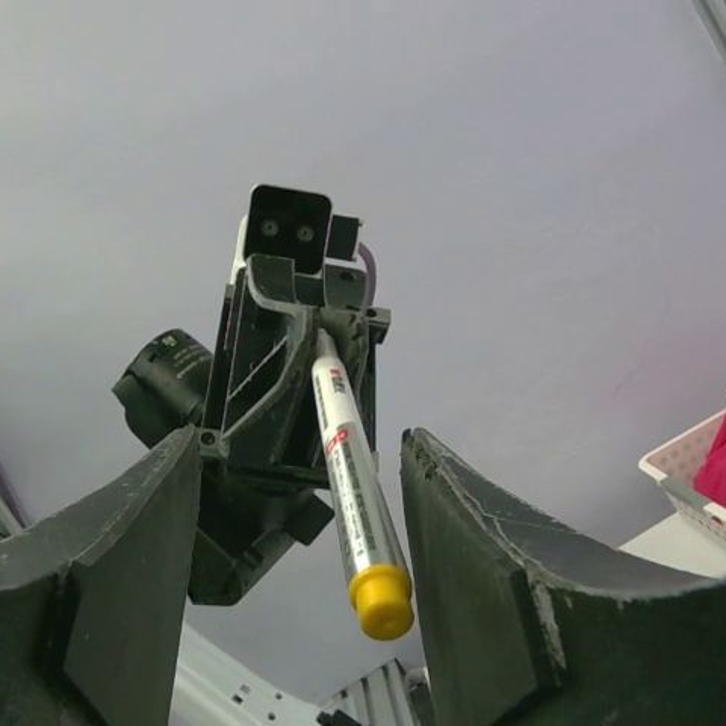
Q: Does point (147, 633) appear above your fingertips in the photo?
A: No
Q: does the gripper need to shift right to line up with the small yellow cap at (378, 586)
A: Yes
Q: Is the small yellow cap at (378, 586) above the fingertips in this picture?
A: No
